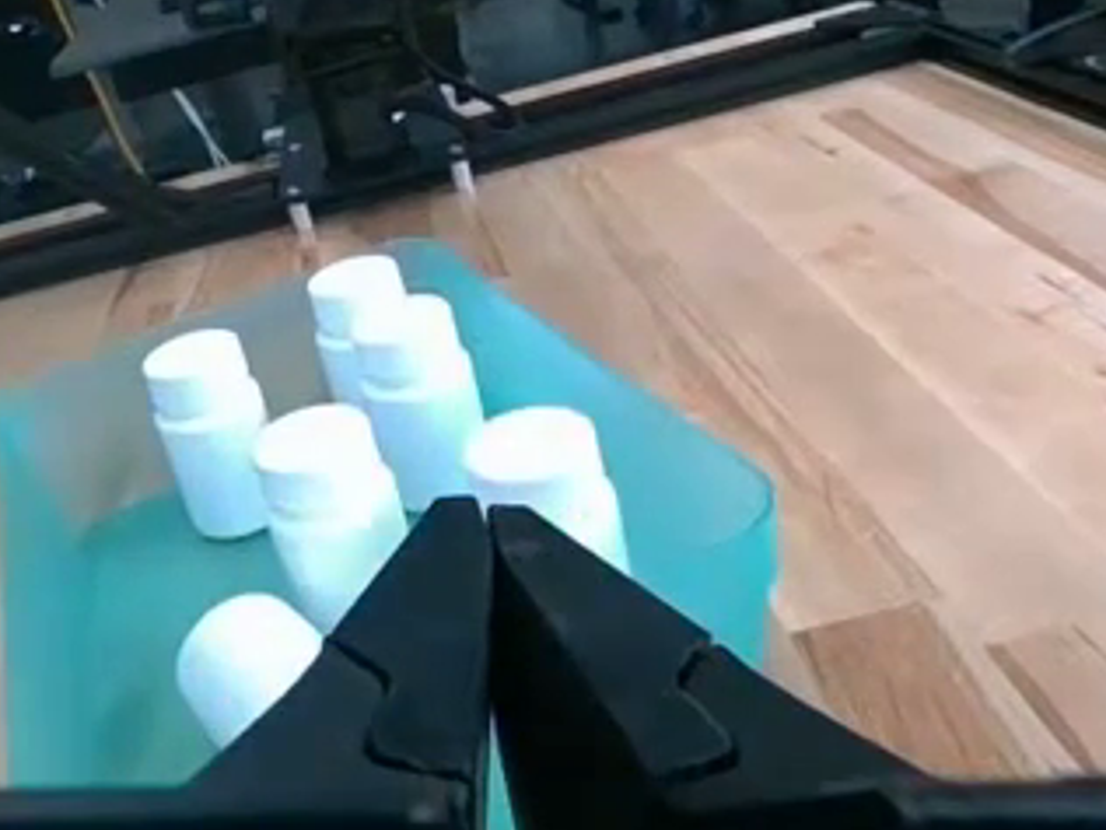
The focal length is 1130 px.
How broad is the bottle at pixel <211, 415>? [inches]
Approximately 1.5 in.
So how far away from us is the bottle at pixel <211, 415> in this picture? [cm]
The depth is 40.3 cm.
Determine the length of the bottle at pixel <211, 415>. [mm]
Somewhere around 77 mm.
